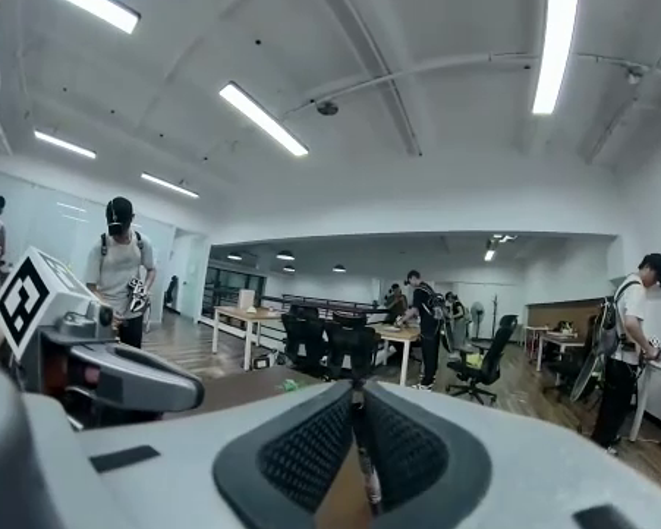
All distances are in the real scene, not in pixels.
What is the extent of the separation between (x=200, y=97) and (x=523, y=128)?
14.796 feet

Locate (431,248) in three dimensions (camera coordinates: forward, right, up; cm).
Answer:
(516.5, 251.9, 42.2)

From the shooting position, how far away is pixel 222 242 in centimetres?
550.7

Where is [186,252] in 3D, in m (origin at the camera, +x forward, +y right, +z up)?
(5.977, -4.197, 0.364)

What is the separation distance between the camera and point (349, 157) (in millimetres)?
3689

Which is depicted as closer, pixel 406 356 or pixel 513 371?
pixel 406 356

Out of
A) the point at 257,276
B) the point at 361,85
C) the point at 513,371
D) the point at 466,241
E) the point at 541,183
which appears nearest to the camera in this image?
the point at 361,85

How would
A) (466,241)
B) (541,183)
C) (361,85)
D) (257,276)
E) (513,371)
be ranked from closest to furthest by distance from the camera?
(361,85) → (541,183) → (513,371) → (466,241) → (257,276)

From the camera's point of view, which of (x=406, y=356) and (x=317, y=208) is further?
(x=317, y=208)

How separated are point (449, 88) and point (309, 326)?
307.4cm

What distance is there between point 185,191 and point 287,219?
2.26 metres

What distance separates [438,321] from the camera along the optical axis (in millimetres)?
2555

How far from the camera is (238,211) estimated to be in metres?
5.41

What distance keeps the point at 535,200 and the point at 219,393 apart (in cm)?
347.5

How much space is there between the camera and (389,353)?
156.27 inches

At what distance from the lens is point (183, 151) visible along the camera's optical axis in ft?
13.67

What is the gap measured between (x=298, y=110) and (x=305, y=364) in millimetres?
2877

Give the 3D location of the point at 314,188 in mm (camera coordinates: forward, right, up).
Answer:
(4104, -319, 1445)

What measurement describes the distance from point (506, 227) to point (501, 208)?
26.3 cm

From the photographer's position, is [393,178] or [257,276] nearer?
[393,178]

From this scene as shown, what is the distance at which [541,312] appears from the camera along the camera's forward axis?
3.59 m

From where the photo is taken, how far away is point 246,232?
16.526 ft

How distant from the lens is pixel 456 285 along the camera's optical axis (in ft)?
15.62
